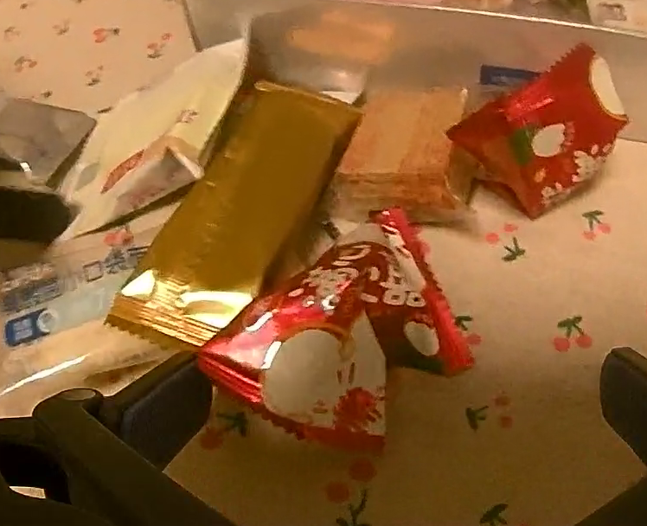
**Question:** Distance from camera to the surface at (618, 165): does it exceed 30 cm? Format: JSON
**Answer:** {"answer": false}

**Question:** Distance from camera to the surface at (435, 300): does it exceed 30 cm? Format: JSON
**Answer:** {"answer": false}

**Question:** Distance from camera to the surface at (510, 420): does it exceed 10 cm? Format: JSON
**Answer:** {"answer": true}

**Question:** Distance from camera to the surface at (80, 303): does it exceed 40 cm? Format: JSON
**Answer:** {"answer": false}

